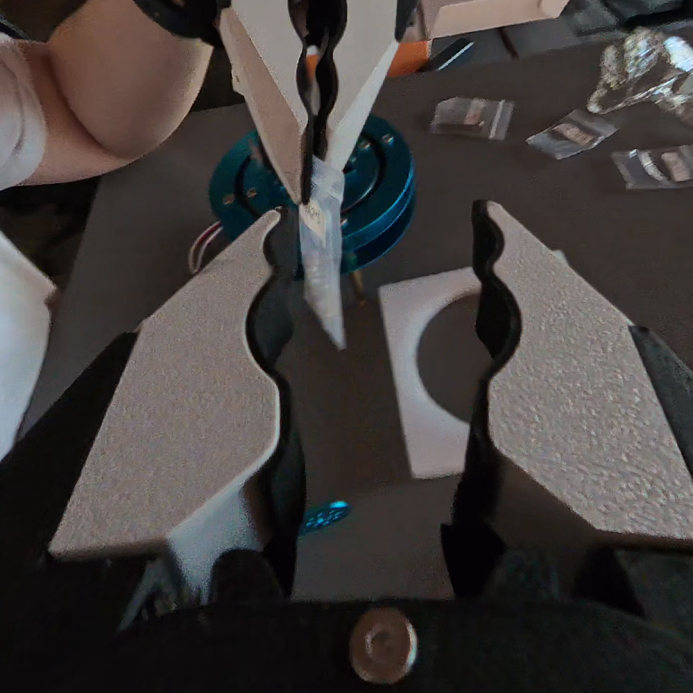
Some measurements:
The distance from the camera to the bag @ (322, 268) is 175 mm.
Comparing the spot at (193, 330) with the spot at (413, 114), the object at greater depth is the spot at (413, 114).
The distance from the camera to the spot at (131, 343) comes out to 95 mm.
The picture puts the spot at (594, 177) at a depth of 373 mm.
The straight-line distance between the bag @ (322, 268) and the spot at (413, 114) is 326 mm.
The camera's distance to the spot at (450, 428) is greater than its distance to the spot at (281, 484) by 212 mm.
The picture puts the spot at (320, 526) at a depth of 286 mm.
